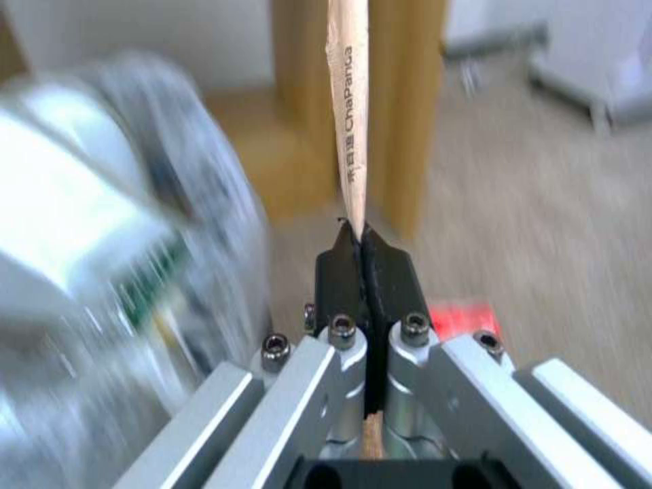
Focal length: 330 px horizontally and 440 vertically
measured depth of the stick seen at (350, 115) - 5 inches
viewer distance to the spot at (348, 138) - 5 inches
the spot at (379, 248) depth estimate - 5 inches
